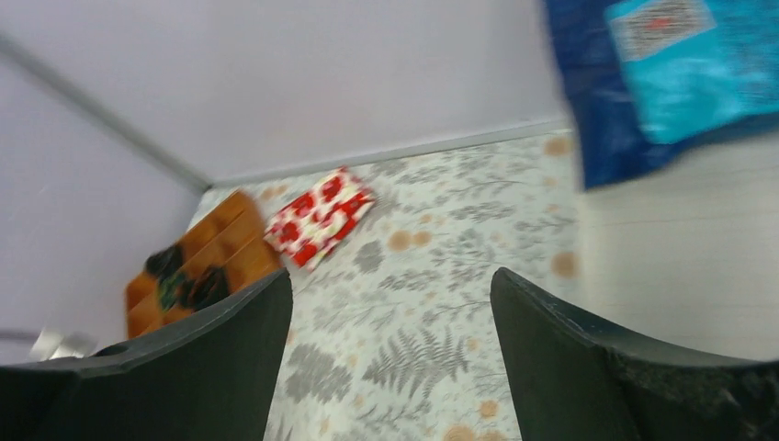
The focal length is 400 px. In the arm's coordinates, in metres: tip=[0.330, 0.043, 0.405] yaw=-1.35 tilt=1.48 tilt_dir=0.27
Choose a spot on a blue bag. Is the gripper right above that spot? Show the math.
Blue bag: at (620, 156)
Spot straight below the gripper: (548, 420)
Offset right in the picture: about 0.094 m
Offset up in the picture: about 0.056 m
Picture right, in the arm's axes = (cos(yaw), sin(yaw)) = (cos(-1.35), sin(-1.35)) = (0.219, -0.976)
Picture up, in the arm's axes = (-sin(yaw), cos(yaw)) = (0.976, 0.219)
Move = offset right * picture right + offset up * picture up = 0.094 * (0.219, -0.976) + 0.056 * (0.976, 0.219) = (0.075, -0.079) m
New position = tip + move = (0.330, 0.043) + (0.075, -0.079) = (0.405, -0.036) m
Distance to move = sqrt(0.075^2 + (-0.079)^2) = 0.109 m
Lined up (within 0.02 m)? 0.109 >= 0.02, so no
